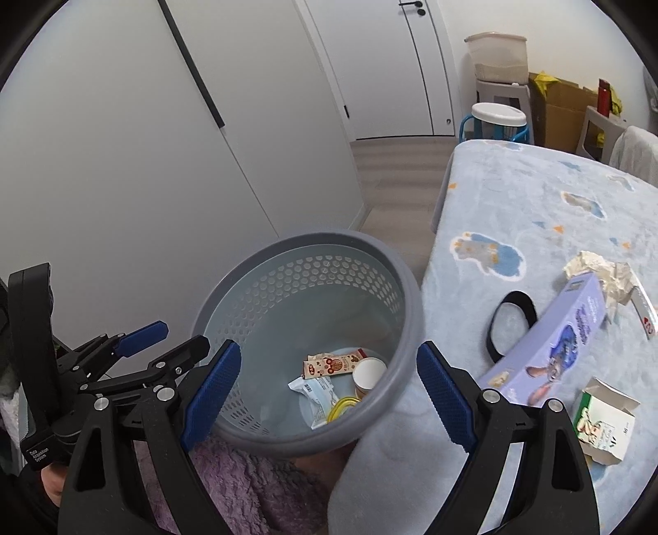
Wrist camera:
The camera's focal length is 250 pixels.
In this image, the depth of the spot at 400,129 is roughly 1595 mm.
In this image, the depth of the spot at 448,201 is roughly 311 mm.
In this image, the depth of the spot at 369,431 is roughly 165 mm.
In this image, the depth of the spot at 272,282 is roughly 364 mm.
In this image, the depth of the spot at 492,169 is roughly 333 mm.
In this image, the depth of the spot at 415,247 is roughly 910 mm.
